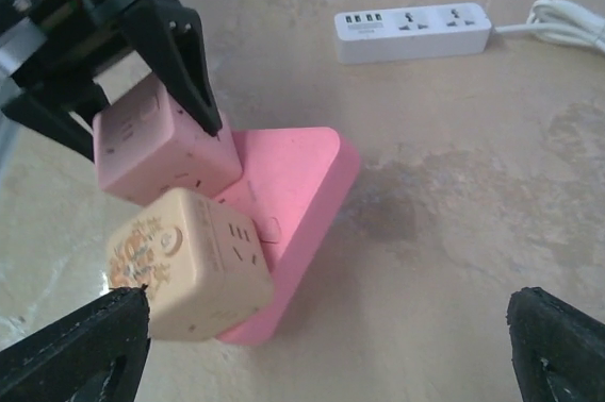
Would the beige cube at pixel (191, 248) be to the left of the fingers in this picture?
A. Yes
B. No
A

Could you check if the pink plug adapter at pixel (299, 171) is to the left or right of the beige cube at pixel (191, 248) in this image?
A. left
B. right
B

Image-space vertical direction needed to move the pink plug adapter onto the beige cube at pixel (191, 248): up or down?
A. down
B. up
A

